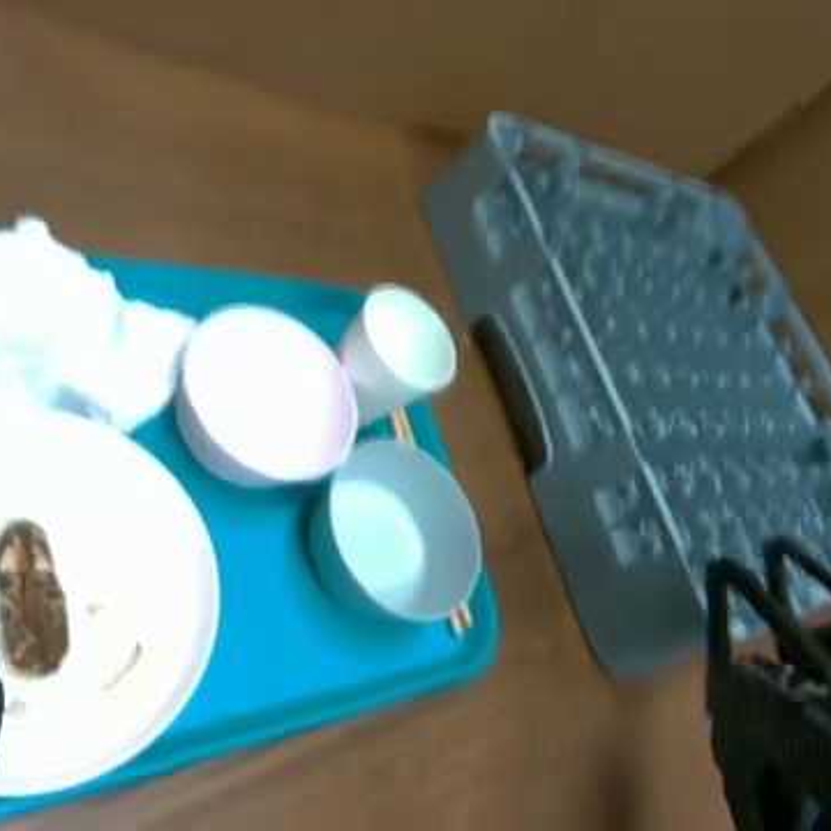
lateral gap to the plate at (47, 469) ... Left by 16 cm.
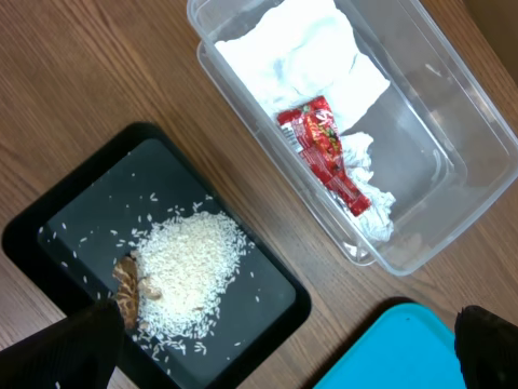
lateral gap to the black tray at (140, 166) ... Left by 17 cm.
